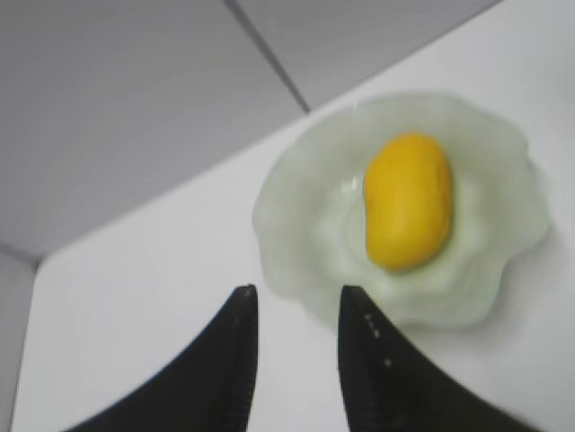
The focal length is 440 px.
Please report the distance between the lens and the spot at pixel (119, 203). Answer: About 51.5 cm
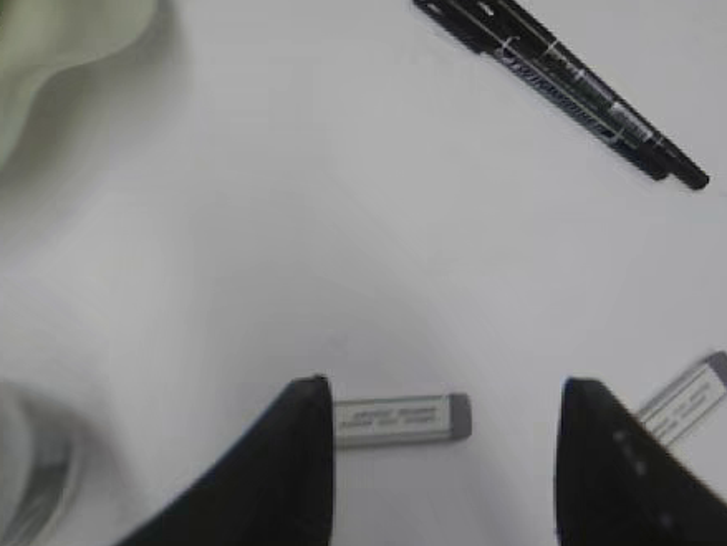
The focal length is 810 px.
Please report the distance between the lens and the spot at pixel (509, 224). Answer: About 32.5 cm
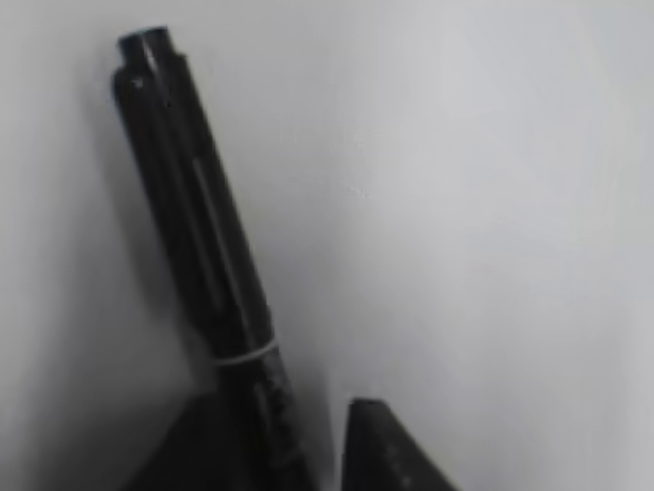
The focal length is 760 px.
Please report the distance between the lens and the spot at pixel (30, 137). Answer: About 10.5 cm
